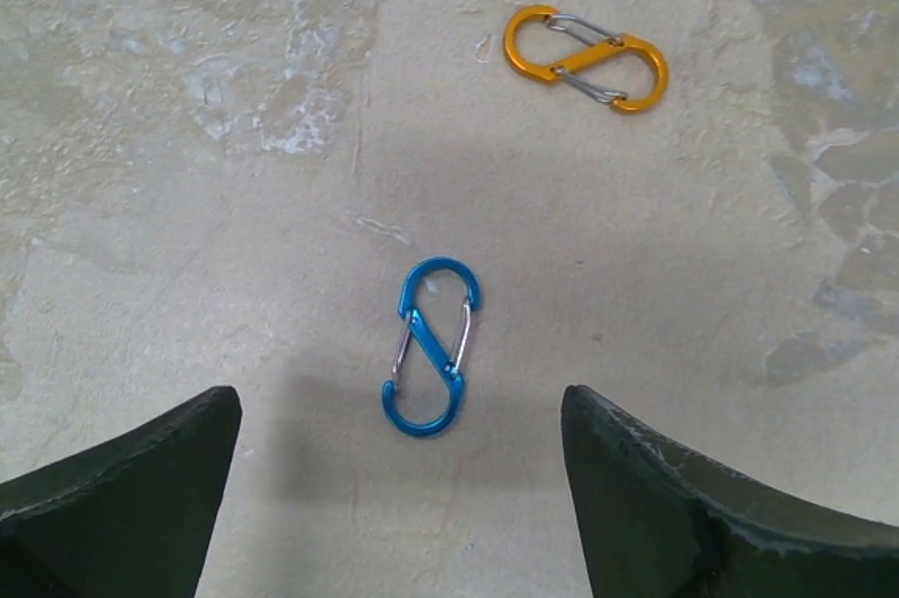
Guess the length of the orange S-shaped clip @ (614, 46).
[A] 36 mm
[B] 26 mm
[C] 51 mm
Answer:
C
